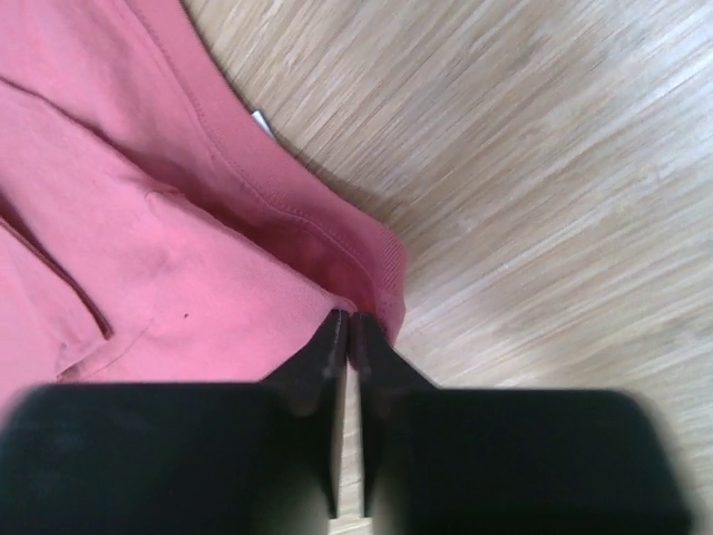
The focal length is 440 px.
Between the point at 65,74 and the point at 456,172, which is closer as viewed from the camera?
the point at 456,172

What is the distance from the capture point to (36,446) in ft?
0.10

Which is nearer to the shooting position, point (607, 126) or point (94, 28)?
point (607, 126)

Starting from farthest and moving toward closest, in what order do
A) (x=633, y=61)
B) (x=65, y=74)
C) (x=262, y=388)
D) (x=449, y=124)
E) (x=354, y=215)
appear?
(x=65, y=74) > (x=354, y=215) > (x=449, y=124) > (x=633, y=61) > (x=262, y=388)

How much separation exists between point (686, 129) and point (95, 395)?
0.16m

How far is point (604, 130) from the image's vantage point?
13.6 centimetres

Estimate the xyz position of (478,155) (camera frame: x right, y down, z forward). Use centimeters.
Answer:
(4.2, -3.9, 15.4)

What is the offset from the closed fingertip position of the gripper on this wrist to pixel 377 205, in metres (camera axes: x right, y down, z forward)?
(0.010, -0.043, 0.028)

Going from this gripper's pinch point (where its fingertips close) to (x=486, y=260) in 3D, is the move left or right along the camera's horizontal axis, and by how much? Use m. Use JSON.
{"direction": "right", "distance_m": 0.053}

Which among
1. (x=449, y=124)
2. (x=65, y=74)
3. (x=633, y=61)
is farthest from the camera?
(x=65, y=74)

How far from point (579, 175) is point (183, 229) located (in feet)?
0.54

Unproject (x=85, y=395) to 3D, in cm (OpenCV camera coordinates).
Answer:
(-2.2, 1.0, 3.4)

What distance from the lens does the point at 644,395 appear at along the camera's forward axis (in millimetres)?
168

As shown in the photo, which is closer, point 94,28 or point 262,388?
point 262,388

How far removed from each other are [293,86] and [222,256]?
81 millimetres

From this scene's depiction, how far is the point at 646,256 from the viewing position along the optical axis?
0.482 ft

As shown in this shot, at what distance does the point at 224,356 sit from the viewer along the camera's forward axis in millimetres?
240

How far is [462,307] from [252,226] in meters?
0.10

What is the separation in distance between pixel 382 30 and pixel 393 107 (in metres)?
0.03

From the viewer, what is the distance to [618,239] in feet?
0.49

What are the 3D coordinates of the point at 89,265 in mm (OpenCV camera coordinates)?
(-158, -1, 255)

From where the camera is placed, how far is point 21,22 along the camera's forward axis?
0.20 m

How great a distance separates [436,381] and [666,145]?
13.0 centimetres

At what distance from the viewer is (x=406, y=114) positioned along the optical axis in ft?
0.52

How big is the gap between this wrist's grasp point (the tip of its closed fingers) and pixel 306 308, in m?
0.05

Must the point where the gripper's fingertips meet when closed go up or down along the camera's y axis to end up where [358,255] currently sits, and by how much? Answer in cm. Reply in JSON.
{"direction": "up", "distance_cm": 2.3}

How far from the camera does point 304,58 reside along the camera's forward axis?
0.533 feet
